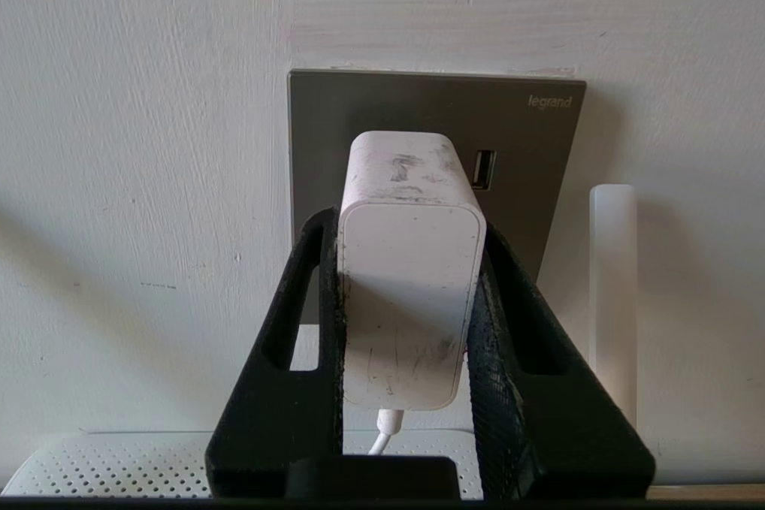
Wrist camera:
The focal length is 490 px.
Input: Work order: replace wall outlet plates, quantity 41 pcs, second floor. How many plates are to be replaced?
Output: 41 pcs
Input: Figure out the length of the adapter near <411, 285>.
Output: Based on the photo, the length of the adapter near <411, 285> is estimated at 2.7 inches.
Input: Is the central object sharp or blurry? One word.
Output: Sharp
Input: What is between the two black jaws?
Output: A white power adapter
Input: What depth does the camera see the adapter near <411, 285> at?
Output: Along the camera's viewing axis, the adapter near <411, 285> is 4.1 inches out.
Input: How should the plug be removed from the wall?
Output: Grip its body, pull straight out
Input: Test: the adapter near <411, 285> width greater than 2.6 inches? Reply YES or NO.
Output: NO
